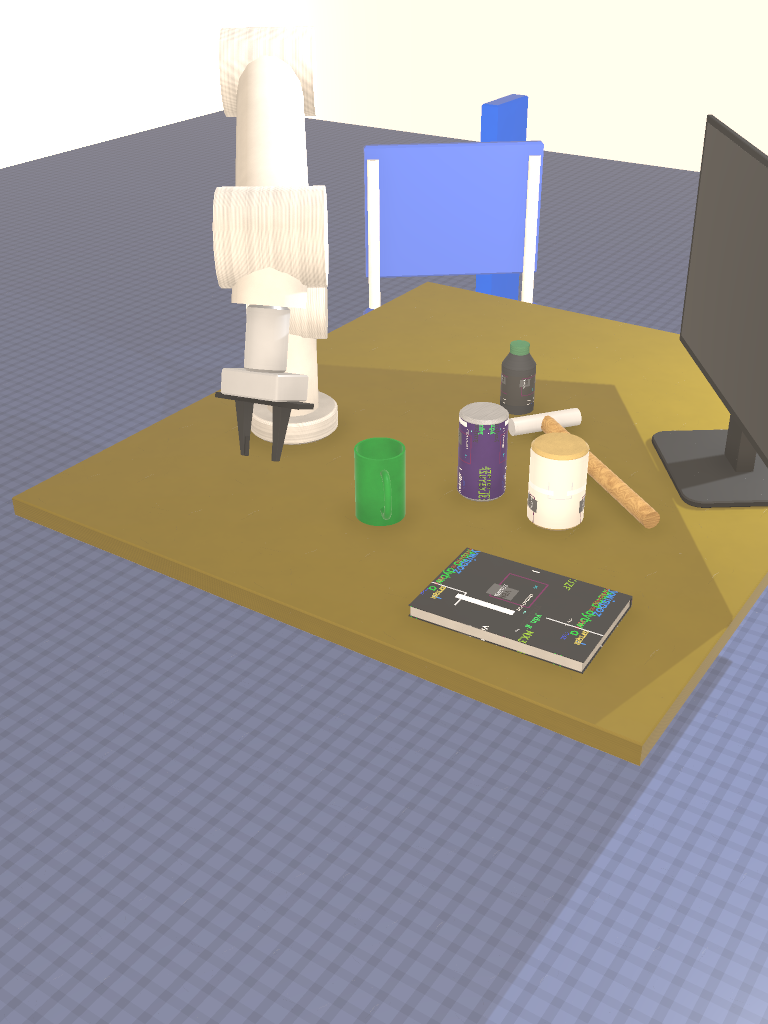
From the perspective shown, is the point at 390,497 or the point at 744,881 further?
the point at 744,881

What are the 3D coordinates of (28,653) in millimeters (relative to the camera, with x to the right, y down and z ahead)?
(-741, 295, 2468)

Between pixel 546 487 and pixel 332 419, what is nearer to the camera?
pixel 546 487

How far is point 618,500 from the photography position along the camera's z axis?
5.209ft

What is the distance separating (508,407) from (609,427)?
159 mm

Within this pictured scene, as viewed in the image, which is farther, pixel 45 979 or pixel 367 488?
pixel 45 979

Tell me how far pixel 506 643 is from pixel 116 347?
2.90 metres

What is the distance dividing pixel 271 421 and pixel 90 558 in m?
1.19

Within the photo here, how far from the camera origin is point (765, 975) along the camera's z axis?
176.0 centimetres

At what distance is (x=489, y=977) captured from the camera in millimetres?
1760

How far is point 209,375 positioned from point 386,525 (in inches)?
90.11

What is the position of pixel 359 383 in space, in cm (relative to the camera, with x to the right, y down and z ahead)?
(-4.1, -21.2, 195.8)

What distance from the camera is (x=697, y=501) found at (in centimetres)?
158.6

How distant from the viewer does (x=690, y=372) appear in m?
1.99

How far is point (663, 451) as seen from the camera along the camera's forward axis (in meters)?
1.71

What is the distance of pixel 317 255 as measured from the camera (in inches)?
46.89

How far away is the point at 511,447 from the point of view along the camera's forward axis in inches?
68.90
